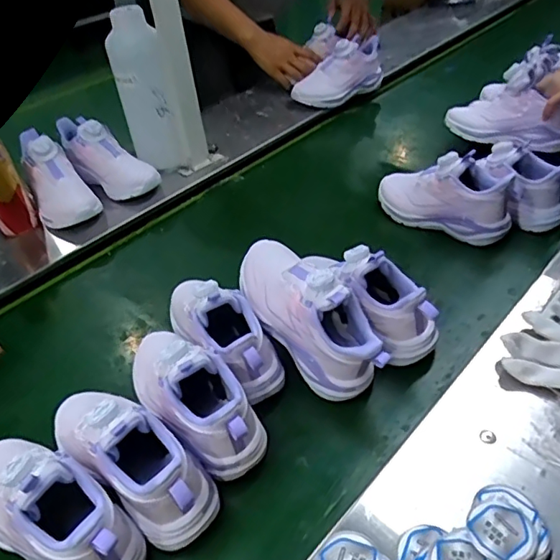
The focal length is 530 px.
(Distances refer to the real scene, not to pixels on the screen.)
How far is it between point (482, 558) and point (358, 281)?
0.279m

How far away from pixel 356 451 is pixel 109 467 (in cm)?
22.8

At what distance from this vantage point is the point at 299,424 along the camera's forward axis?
546mm

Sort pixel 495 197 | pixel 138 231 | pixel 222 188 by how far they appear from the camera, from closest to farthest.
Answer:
pixel 495 197
pixel 138 231
pixel 222 188

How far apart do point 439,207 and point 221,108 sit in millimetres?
595

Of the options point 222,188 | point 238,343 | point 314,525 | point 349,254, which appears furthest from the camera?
point 222,188

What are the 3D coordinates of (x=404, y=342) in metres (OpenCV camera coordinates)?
(0.134, 0.067, 0.564)

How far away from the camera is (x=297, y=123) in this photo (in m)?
1.072

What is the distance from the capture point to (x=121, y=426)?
17.04 inches

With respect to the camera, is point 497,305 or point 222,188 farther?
point 222,188

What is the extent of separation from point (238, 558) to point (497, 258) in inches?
20.17

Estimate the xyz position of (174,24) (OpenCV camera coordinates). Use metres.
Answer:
(-0.161, -0.391, 0.805)

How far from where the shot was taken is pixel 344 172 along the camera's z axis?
2.971 feet

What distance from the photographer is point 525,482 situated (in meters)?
0.436

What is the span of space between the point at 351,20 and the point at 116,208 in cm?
70.3

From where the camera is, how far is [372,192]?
0.847m

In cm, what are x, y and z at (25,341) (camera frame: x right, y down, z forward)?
(-34.7, 8.4, 71.6)

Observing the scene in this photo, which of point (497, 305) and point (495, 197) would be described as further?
point (495, 197)

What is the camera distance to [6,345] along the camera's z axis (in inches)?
27.53

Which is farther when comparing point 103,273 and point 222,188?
point 222,188

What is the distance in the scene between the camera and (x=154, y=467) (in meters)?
0.472

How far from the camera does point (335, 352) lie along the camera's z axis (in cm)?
51.7

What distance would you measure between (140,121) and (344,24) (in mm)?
566
